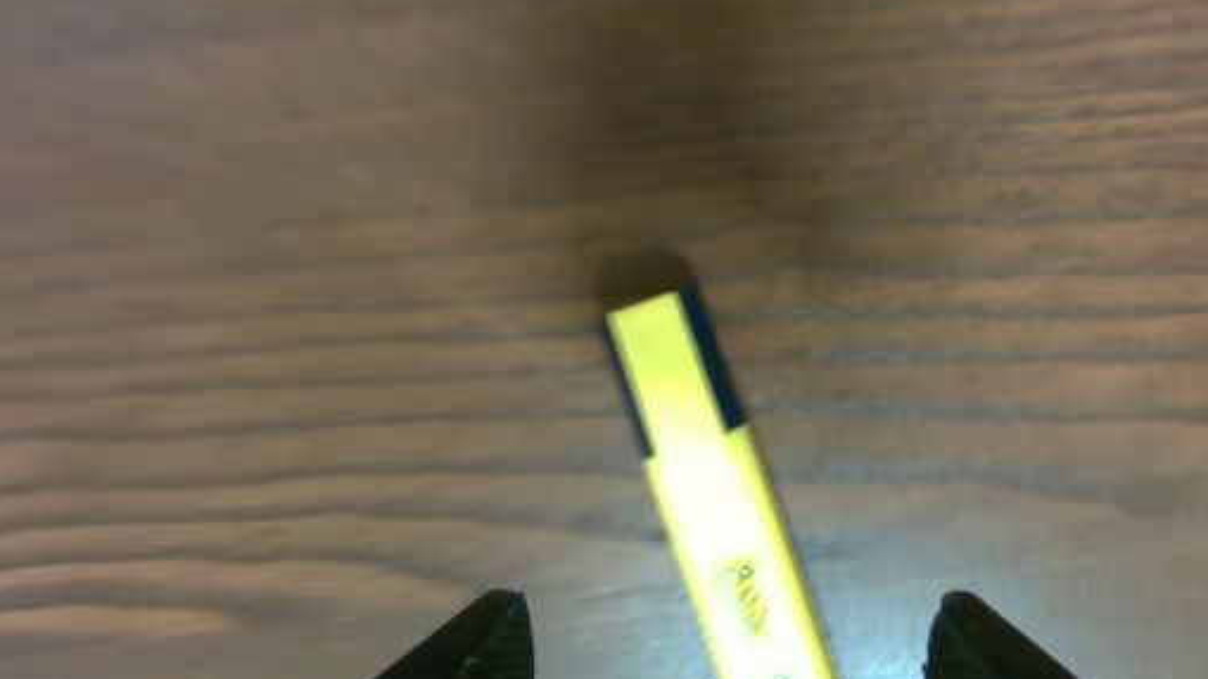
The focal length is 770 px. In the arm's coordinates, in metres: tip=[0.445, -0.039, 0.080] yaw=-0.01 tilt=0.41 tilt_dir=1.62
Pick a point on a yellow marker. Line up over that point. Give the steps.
Yellow marker: pixel (703, 466)
Going straight down, the gripper lands at: (727, 499)
Offset right in the image: about -0.005 m
Offset up in the image: about 0.008 m
Image right, in the arm's axes = (cos(yaw), sin(yaw)) = (cos(-0.01), sin(-0.01)) = (1.000, -0.010)
Image up, in the arm's axes = (-sin(yaw), cos(yaw)) = (0.010, 1.000)
Move = offset right * image right + offset up * image up = -0.005 * (1.000, -0.010) + 0.008 * (0.010, 1.000) = (-0.005, 0.008) m
Target = tip + move = (0.445, -0.039) + (-0.005, 0.008) = (0.440, -0.031) m
Distance to move = sqrt((-0.005)^2 + 0.008^2) = 0.009 m
Lined up before moving (within 0.02 m)? 0.009 < 0.02, so yes
